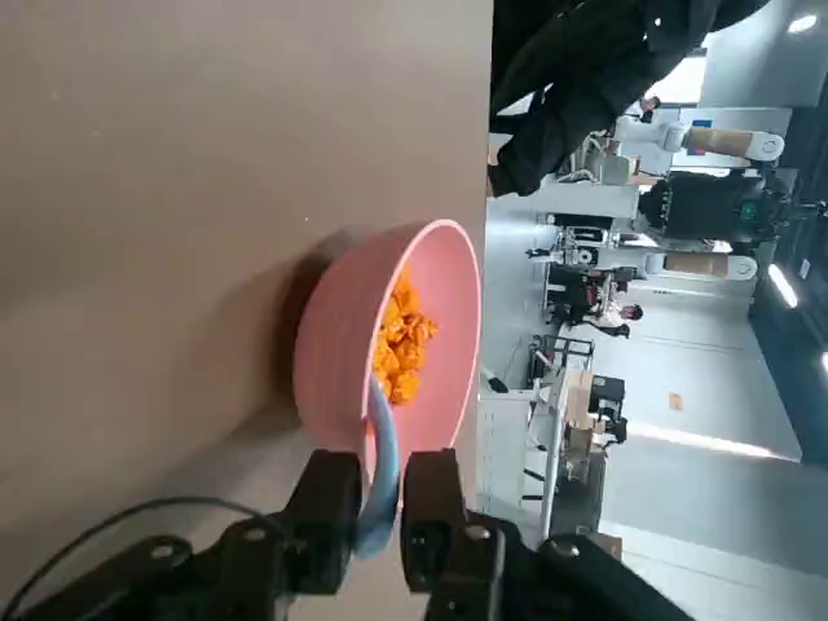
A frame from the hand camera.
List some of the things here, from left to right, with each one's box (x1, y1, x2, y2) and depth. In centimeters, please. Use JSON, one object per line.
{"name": "pink bowl", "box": [294, 220, 481, 476], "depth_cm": 19.4}
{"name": "orange food pieces", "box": [373, 270, 437, 405], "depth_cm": 29.0}
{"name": "white desk", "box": [477, 369, 572, 541], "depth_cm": 253.6}
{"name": "white desk", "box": [514, 180, 639, 219], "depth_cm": 195.9}
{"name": "cardboard box", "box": [564, 371, 594, 430], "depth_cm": 241.8}
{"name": "cardboard box", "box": [589, 533, 622, 560], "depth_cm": 273.2}
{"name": "cardboard box", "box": [664, 251, 728, 278], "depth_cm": 189.5}

